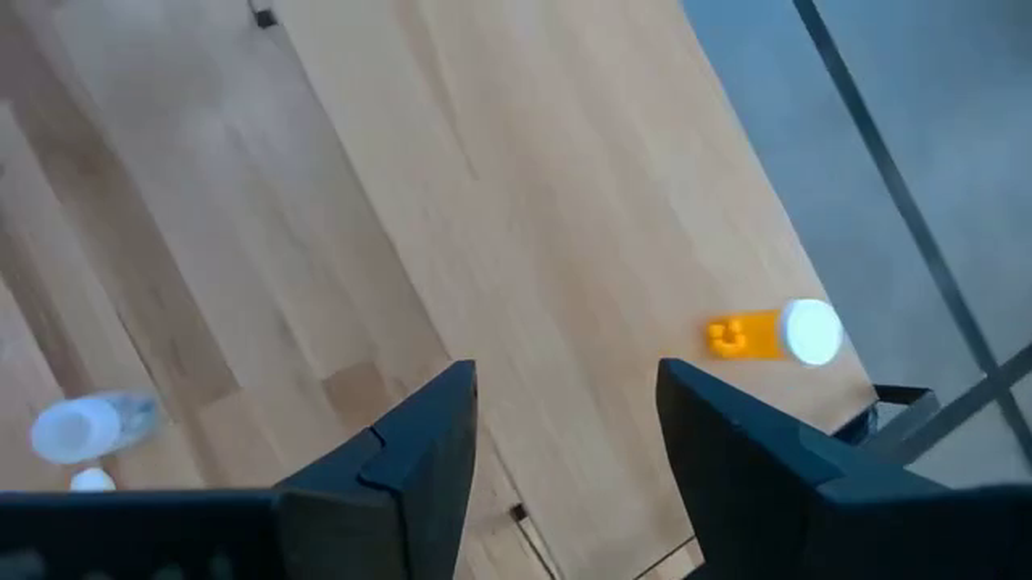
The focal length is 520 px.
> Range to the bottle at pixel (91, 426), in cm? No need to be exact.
Approximately 27cm.
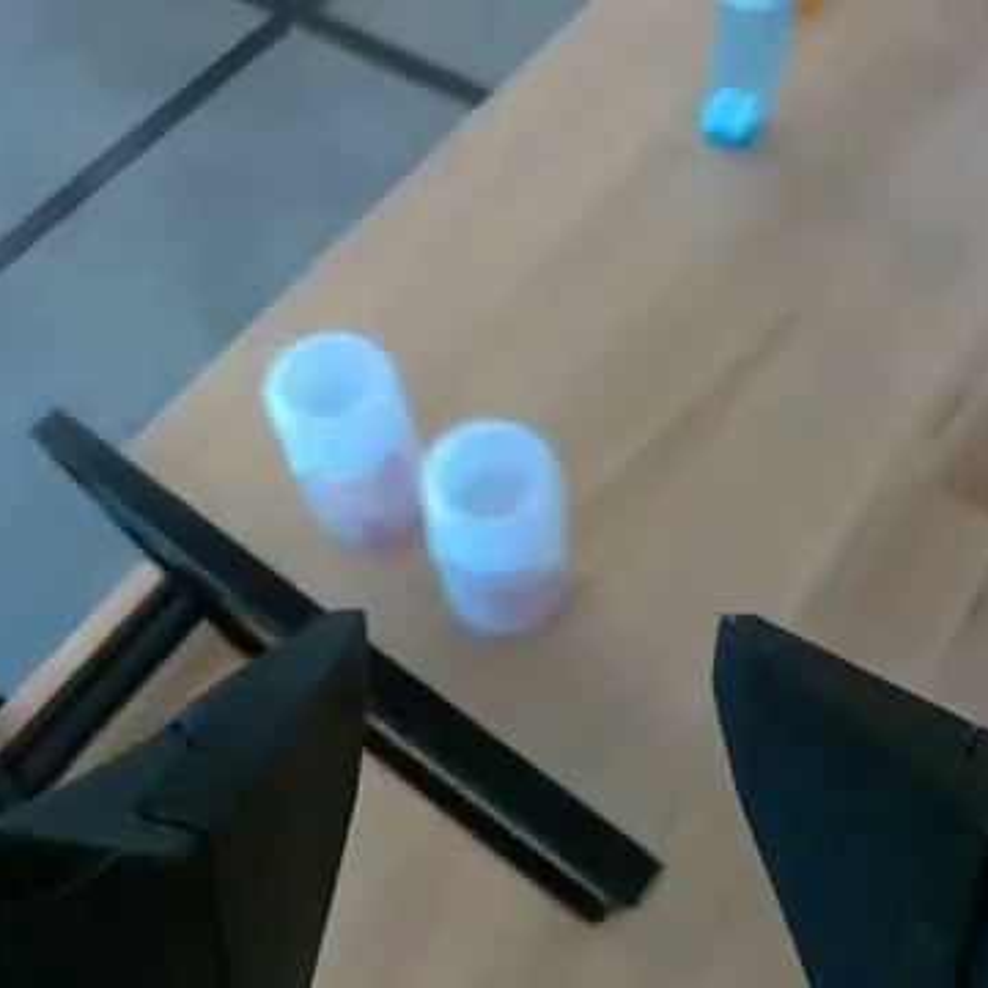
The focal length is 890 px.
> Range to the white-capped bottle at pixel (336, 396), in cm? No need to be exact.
Approximately 22cm.
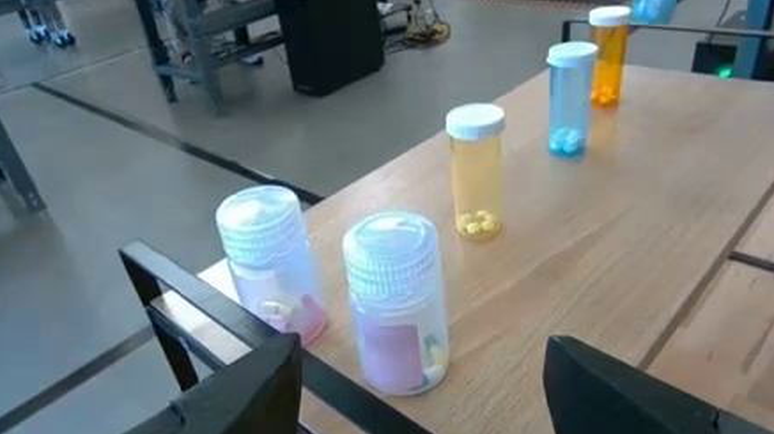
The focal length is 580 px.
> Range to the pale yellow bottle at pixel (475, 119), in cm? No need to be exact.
Approximately 26cm.
